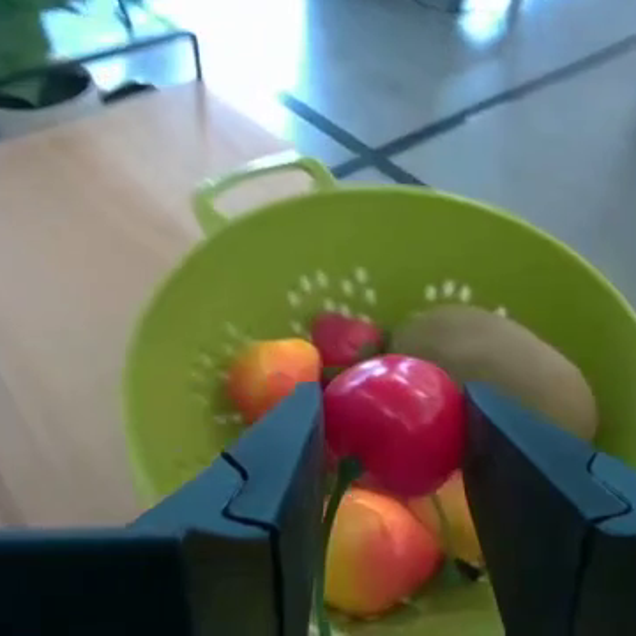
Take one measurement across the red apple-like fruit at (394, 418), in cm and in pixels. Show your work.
Physical size ≈ 2.5 cm
Opposite edges: (394, 354), (394, 495)
Size in the image = 495 - 354 = 141 px
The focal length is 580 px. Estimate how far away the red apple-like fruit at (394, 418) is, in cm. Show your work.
Distance = focal length · physical size / size in the image = 580 · 2.5 / 141 = 10.3 cm
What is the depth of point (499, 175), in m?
2.099
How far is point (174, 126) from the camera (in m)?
0.355
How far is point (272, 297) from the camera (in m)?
0.211
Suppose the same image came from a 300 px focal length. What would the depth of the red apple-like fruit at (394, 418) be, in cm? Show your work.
Distance = focal length · physical size / size in the image = 300 · 2.5 / 141 = 5.3 cm
